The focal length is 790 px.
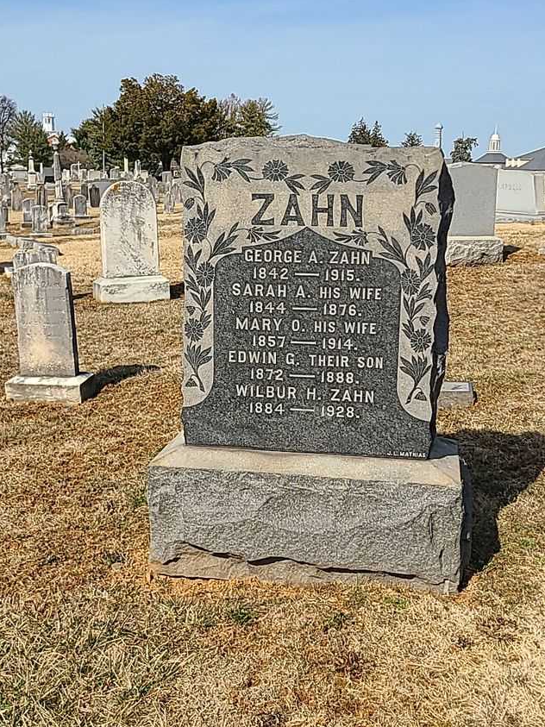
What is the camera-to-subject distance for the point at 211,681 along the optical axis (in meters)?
3.24

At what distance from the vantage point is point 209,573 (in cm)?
402

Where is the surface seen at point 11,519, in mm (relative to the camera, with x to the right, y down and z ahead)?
(-1527, 912, 4658)

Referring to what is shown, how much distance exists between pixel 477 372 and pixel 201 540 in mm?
4397

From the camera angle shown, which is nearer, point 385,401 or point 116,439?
point 385,401

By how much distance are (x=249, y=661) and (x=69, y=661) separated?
750 millimetres

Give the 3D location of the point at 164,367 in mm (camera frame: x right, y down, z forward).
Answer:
(-1104, 43, 8087)

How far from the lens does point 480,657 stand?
3376 mm

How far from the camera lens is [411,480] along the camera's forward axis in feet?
12.3

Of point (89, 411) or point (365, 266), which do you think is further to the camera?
point (89, 411)

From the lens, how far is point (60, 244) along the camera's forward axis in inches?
729

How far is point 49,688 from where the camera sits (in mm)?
3165

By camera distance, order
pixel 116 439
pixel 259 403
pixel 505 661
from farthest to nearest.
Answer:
pixel 116 439 > pixel 259 403 > pixel 505 661

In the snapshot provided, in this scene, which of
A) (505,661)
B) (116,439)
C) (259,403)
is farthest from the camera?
(116,439)

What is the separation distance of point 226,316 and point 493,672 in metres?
2.01

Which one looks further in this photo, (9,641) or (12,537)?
(12,537)

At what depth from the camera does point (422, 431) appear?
12.8 feet

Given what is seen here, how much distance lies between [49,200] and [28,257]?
67.7ft

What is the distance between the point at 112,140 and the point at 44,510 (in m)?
55.2

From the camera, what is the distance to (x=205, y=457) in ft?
13.2

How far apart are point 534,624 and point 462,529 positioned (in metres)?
0.50

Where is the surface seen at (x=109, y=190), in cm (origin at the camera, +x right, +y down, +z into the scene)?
(-232, -248, 1124)

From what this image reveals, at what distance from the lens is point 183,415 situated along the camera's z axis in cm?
413
